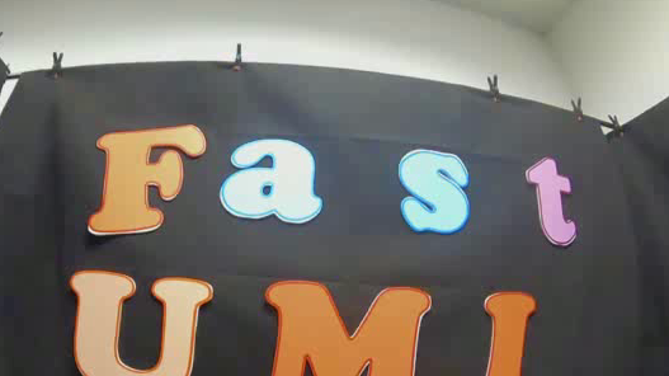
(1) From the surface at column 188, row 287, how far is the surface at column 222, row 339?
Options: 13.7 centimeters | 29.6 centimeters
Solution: 13.7 centimeters
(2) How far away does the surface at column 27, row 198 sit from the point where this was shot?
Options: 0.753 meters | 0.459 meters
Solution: 0.753 meters
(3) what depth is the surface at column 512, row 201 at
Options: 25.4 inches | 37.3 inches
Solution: 37.3 inches
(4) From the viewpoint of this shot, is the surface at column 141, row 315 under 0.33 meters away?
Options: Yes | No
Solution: No
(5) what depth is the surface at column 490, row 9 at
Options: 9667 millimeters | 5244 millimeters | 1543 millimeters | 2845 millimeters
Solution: 2845 millimeters
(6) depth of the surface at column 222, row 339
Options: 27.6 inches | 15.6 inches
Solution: 27.6 inches
